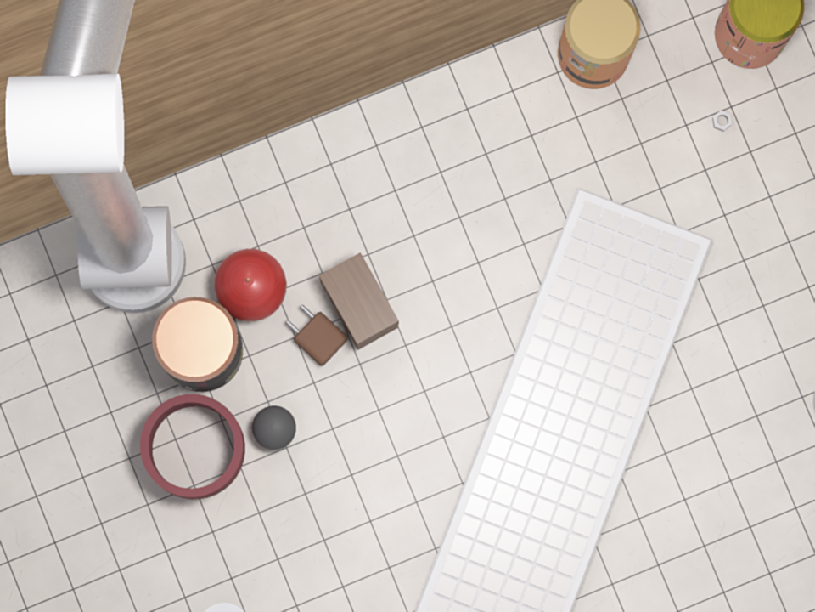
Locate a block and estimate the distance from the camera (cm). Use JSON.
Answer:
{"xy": [359, 301], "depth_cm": 256.1}

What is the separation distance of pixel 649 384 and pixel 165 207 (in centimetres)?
46.4

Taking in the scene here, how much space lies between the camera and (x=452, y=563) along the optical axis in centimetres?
257.4

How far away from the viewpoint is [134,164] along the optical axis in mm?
3522

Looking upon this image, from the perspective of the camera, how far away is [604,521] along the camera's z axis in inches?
101.70

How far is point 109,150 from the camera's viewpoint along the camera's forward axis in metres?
2.024

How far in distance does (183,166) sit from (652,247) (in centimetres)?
104.2

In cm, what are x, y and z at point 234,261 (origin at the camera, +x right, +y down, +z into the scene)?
(-15.3, -4.0, 256.7)

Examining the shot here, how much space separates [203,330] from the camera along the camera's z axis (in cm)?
250.3

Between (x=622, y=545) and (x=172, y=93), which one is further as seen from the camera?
(x=172, y=93)

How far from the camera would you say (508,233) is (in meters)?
2.626

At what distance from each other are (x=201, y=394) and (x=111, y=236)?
1.022 feet

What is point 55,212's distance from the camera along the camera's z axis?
3.514m

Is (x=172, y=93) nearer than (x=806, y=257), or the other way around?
(x=806, y=257)

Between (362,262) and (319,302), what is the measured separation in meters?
0.074

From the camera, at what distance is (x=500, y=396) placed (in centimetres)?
259.5

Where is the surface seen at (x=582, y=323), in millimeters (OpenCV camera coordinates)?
(158, 16, 2602)
